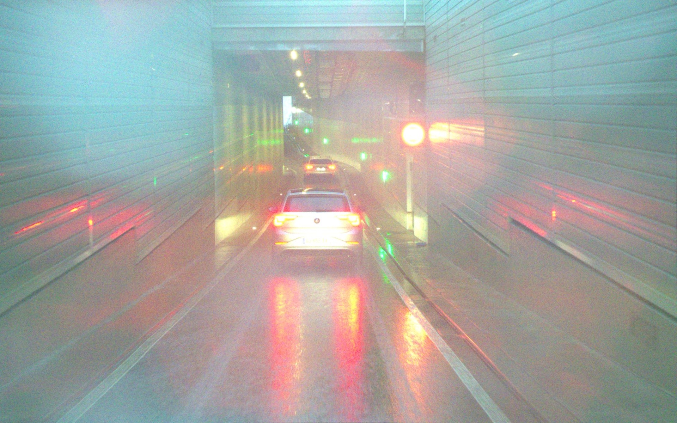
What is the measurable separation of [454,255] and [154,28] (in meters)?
9.32

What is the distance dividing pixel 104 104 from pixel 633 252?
626 cm

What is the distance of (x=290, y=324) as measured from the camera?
21.3m

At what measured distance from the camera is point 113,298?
13481 mm

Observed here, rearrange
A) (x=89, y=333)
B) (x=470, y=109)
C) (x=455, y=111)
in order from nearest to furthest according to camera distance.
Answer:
(x=89, y=333) < (x=470, y=109) < (x=455, y=111)

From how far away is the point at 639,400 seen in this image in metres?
8.89

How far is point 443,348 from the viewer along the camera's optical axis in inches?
468

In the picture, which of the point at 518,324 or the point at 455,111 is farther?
the point at 455,111

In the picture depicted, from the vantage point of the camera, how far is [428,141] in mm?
27510

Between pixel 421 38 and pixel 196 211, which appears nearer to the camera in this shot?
pixel 196 211

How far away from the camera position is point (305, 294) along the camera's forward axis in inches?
834

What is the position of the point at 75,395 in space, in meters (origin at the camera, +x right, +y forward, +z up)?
(-1.90, 8.81, -1.37)

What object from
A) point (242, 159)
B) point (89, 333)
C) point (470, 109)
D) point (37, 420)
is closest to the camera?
point (37, 420)

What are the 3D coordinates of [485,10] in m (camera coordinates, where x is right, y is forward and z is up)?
(2.28, 18.47, 3.00)

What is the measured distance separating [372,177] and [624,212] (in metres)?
11.6

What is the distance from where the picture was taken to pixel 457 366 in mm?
10891

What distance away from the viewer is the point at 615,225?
32.9ft

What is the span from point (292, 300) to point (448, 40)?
659cm

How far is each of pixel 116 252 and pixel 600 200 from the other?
5.62 m

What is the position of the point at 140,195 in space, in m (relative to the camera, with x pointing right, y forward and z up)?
(-2.52, 15.51, 0.15)

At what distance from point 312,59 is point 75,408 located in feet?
84.2

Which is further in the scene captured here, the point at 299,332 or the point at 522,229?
the point at 299,332

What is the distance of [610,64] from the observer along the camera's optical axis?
34.2 feet
